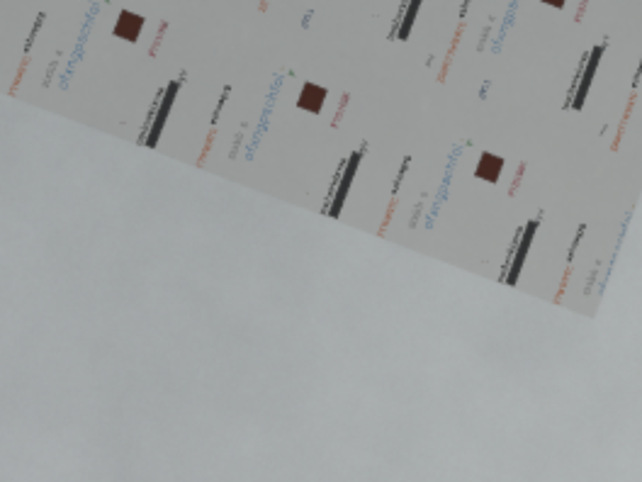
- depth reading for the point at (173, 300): 0.42 m
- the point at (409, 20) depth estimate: 0.42 m
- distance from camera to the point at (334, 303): 0.42 m
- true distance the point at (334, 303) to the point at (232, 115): 0.06 m
